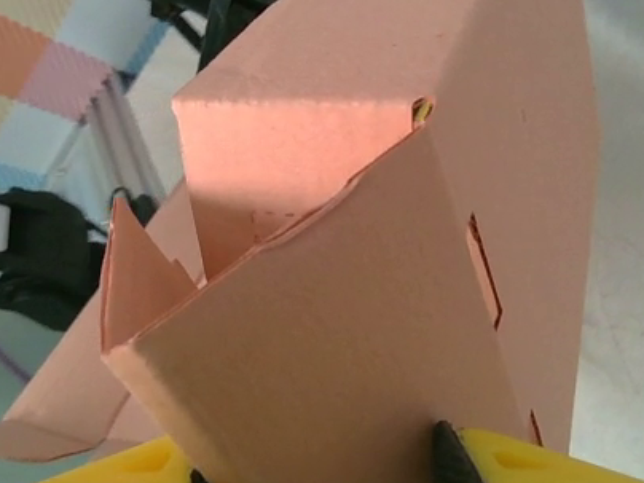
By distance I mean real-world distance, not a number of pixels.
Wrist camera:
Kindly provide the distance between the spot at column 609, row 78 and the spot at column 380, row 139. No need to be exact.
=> 0.26 m.
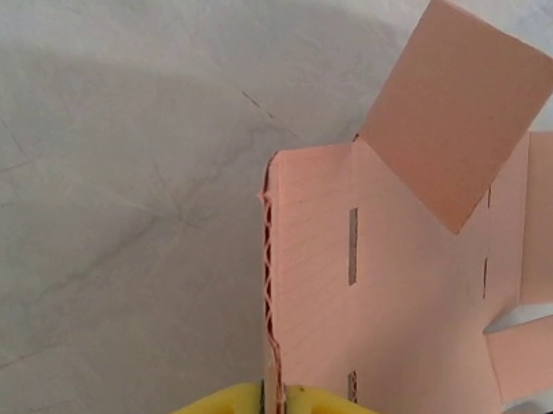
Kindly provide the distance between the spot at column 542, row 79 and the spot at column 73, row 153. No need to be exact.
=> 0.14 m.
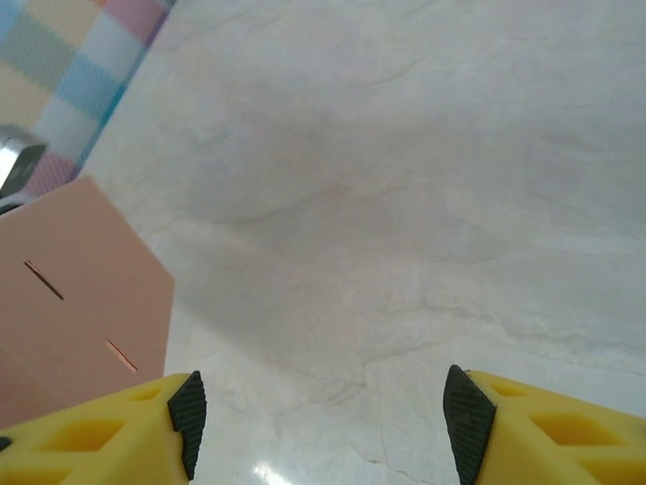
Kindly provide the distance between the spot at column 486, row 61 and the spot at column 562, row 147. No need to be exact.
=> 0.12 m.
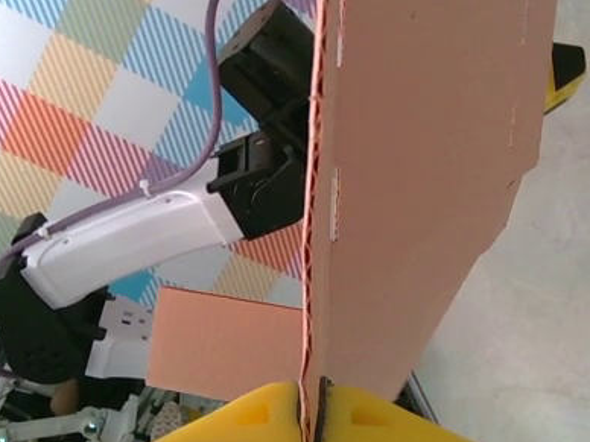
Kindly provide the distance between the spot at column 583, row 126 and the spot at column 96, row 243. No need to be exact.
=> 0.48 m.
